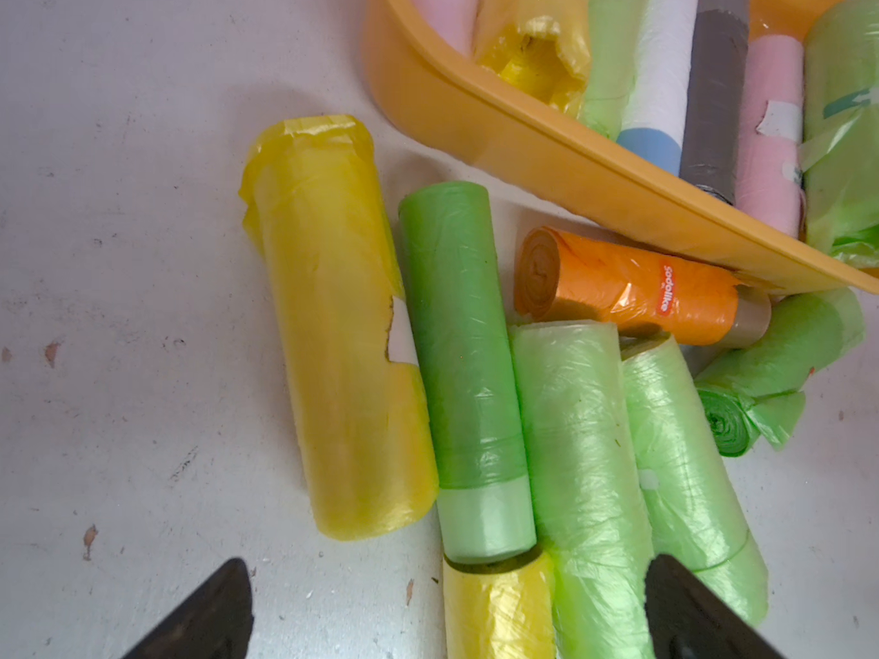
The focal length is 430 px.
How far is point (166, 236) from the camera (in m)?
0.172
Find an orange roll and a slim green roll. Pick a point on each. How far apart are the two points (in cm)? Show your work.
Orange roll: at (581, 277), depth: about 19.8 cm
Slim green roll: at (594, 530), depth: about 17.9 cm
Offset in the image plane: about 10.0 cm
Depth offset = 19.8 - 17.9 = 1.9 cm
Straight-line distance = sqrt(offset in the image plane^2 + depth offset^2) = sqrt(10.0^2 + 1.9^2) = 10.2 cm
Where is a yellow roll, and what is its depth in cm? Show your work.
Pixel: (500, 624)
Edge pixels: (448, 651), (554, 643)
Span in the image = sqrt((554 - 448)^2 + (651 - 643)^2) = 106 px
Real span: about 4.2 cm
Distance = focal length * real span / span in the image = 430 * 4.2 / 106 = 17.0 cm
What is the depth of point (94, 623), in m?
0.148
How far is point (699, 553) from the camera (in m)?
0.204
